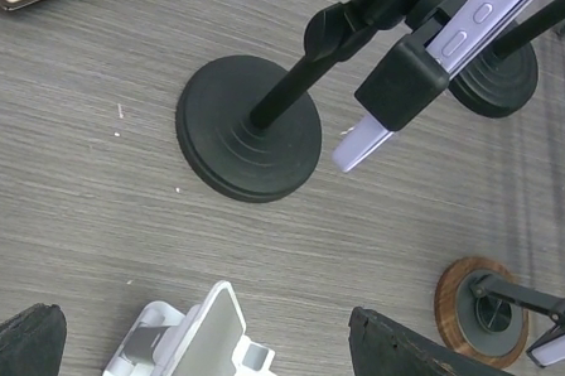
**Question:** If the black round-base stand seen at (247, 163) stays perfectly still, does the gripper have to move to the right to line up with it?
**Answer:** yes

**Question:** Measured from the camera, is the white folding stand seen at (188, 371) farther or closer than the black round-base stand seen at (247, 163)?
**Answer:** closer

**Question:** As the frame is displayed, does the black round-base stand seen at (247, 163) sit down or up from the white folding stand seen at (188, 371)?
**Answer:** up

**Question:** Right or left: which way would the white folding stand seen at (188, 371) need to move to be horizontally centred in the frame?
**Answer:** right

